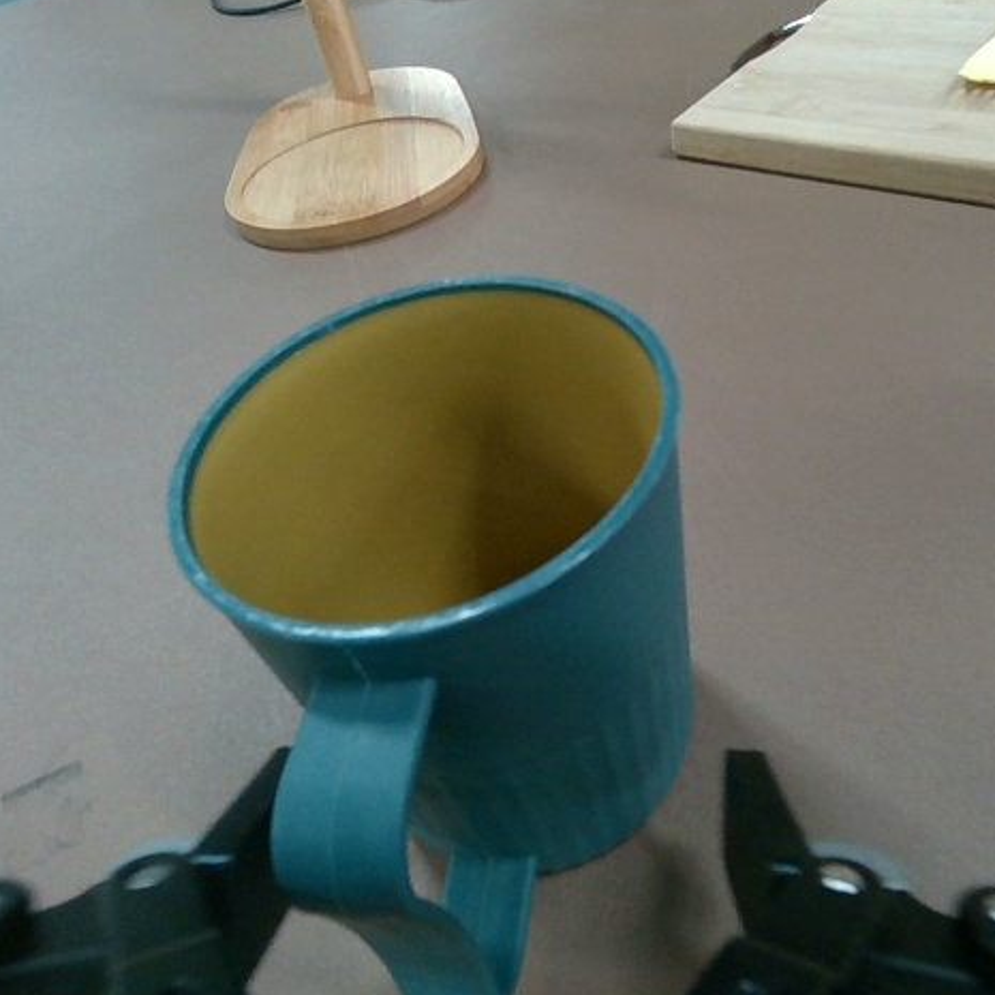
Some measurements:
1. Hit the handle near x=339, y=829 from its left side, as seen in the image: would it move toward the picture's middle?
yes
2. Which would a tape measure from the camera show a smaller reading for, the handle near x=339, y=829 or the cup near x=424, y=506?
the handle
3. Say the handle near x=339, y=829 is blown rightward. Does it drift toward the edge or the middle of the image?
the middle
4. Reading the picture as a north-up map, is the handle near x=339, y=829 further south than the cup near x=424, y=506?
yes
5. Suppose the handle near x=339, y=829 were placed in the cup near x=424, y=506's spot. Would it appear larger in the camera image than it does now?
no
